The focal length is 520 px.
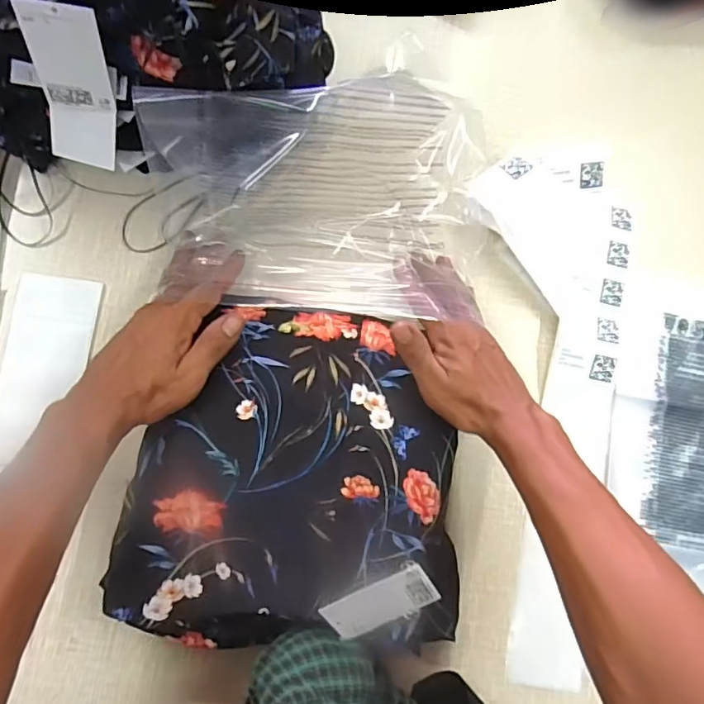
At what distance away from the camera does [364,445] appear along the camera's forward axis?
398mm

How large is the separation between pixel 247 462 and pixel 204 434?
38mm

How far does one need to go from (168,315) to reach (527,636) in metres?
0.41

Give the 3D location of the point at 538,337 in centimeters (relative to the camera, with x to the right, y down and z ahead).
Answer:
(17.8, -1.4, 49.7)

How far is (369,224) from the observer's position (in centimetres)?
47.2

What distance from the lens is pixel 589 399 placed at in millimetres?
488

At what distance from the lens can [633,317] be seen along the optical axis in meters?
0.50

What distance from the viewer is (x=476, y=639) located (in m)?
0.45

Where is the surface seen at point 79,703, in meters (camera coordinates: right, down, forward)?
(-0.215, 0.277, 0.410)

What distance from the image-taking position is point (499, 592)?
18.11 inches

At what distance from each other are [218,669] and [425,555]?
198 millimetres

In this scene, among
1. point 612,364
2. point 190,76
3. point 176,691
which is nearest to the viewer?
point 190,76

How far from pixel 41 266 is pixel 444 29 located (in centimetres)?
45.8

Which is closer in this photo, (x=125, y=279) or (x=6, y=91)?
(x=6, y=91)

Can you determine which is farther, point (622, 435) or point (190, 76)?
point (622, 435)

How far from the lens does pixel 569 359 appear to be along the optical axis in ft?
1.57

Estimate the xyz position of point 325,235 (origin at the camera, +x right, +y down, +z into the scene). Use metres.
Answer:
(-0.023, -0.104, 0.467)

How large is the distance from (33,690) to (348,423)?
0.32 meters

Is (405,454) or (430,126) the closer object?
(405,454)

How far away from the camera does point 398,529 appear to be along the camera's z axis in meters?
0.40

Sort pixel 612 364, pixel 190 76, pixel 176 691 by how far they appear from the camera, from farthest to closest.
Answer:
pixel 612 364
pixel 176 691
pixel 190 76

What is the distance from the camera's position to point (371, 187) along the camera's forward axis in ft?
1.49

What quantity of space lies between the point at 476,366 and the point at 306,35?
0.915 feet
